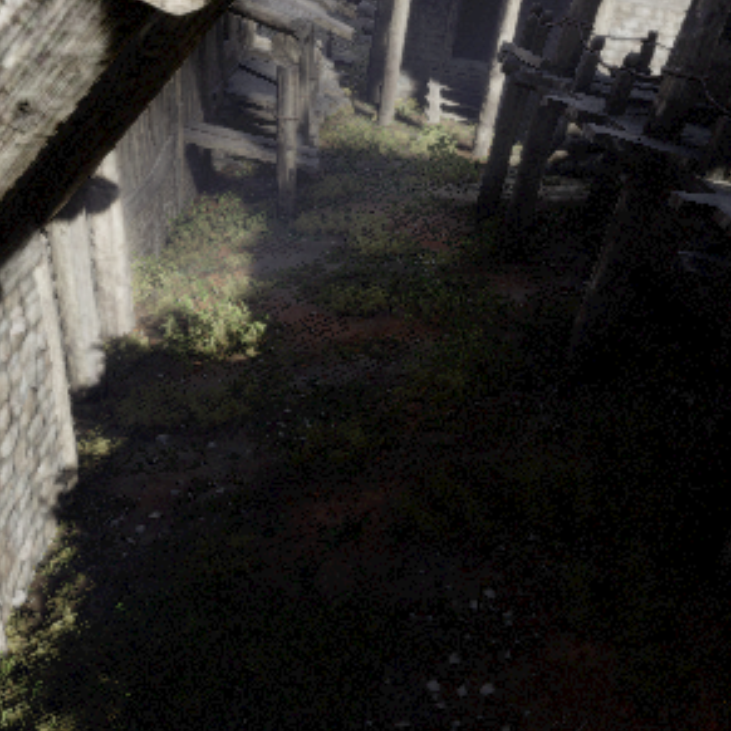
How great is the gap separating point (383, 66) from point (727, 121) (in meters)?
19.3

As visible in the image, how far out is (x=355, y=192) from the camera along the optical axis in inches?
731

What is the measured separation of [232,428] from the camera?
33.3ft

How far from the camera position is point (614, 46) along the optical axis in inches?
816

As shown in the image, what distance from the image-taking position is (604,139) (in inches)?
347

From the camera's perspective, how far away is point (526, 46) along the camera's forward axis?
1525 cm

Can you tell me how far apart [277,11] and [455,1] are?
10.8 meters

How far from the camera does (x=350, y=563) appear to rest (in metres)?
7.48

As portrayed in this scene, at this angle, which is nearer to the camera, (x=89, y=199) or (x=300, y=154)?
(x=89, y=199)

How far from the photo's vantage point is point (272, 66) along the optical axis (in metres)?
24.6

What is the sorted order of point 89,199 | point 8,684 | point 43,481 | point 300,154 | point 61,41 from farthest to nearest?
point 300,154 → point 89,199 → point 43,481 → point 8,684 → point 61,41

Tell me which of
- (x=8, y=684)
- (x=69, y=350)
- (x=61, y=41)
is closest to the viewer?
(x=61, y=41)

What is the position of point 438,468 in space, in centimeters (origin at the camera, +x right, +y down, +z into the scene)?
(83, 114, 863)

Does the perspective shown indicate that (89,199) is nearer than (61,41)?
No

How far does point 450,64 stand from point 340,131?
4859 millimetres

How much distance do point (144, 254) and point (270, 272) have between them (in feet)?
7.03

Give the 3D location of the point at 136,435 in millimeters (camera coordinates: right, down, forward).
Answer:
(-2691, 911, 10316)

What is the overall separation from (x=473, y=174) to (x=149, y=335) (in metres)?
9.48

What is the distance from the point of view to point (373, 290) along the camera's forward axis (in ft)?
43.0

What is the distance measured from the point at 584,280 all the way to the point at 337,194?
696cm

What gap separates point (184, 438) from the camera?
10090mm

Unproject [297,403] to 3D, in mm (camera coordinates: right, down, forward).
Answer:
(-765, 508, 10213)
